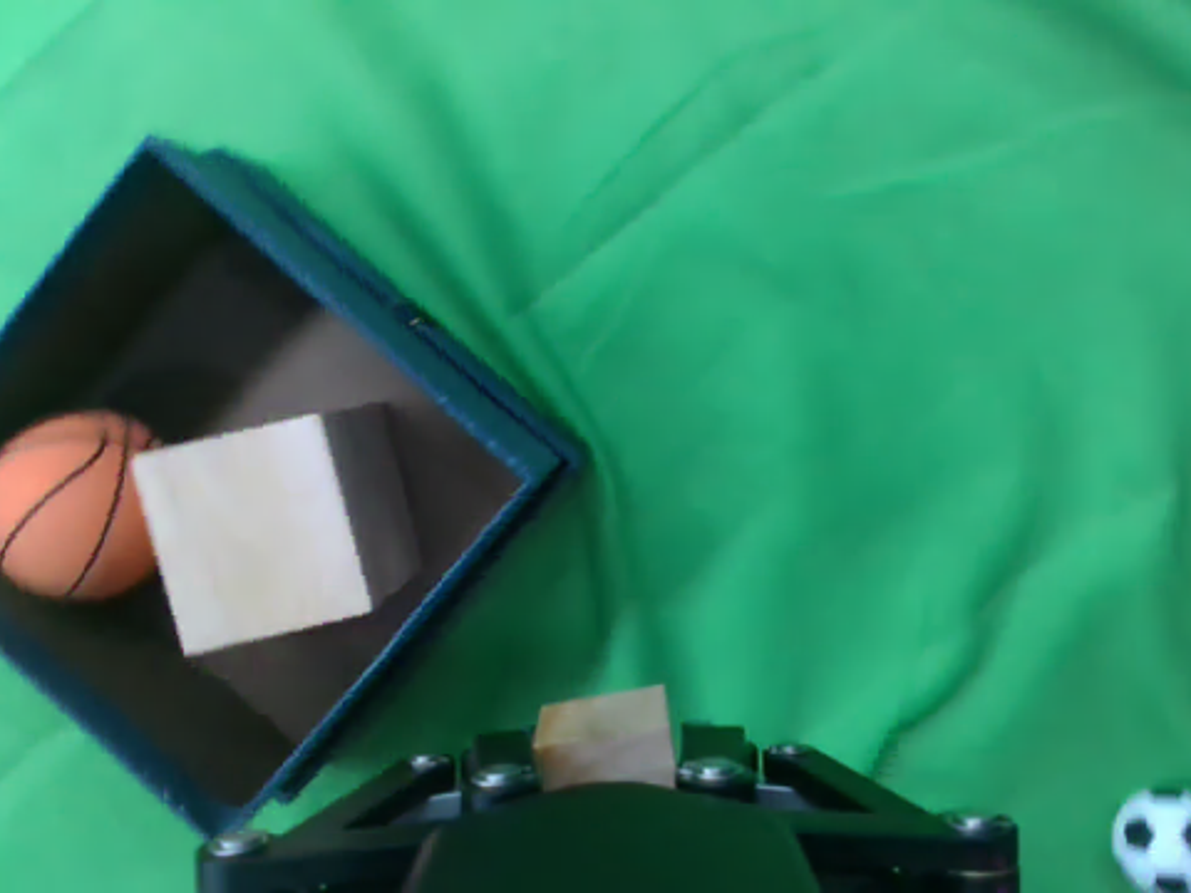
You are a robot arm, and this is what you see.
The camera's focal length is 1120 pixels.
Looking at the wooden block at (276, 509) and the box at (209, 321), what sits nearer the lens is the wooden block.
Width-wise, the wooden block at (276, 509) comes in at 0.079 m.
